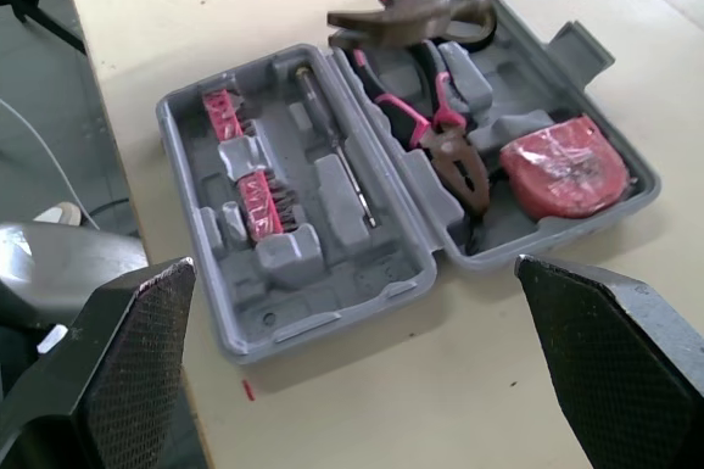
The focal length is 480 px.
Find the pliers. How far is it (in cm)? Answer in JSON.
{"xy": [436, 127], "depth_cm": 29.5}
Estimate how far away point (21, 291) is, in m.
0.38
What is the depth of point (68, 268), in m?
0.41
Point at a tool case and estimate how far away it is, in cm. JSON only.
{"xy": [290, 333], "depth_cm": 23.6}
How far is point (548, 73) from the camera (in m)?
0.30
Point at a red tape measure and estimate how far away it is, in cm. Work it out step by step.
Pixel: (563, 168)
Endpoints: (514, 194), (614, 150)
Span in the image = sqrt((614 - 514)**2 + (194 - 150)**2) = 109 px
Physical span ~ 5.9 cm
Depth = focal length * physical span / span in the image = 480 * 5.9 / 109 = 26.0 cm
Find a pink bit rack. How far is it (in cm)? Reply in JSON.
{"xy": [247, 180], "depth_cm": 29.0}
